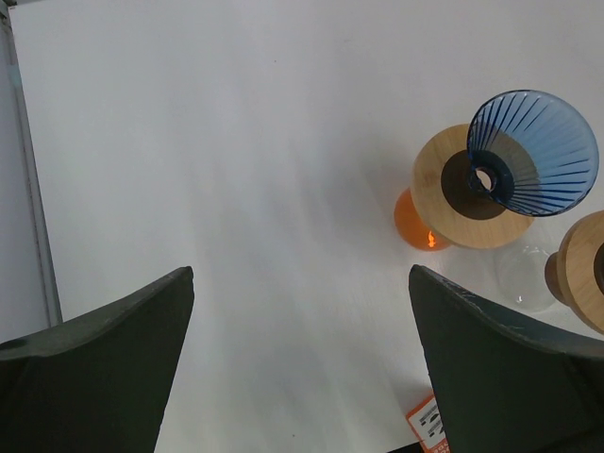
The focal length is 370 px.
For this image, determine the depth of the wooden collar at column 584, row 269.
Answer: 32.5 cm
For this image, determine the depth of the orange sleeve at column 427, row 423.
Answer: 43.5 cm
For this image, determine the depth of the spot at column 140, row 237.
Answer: 46.1 cm
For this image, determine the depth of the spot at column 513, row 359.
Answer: 7.5 cm
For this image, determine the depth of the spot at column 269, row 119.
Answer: 49.5 cm
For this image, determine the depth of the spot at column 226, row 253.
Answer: 46.1 cm
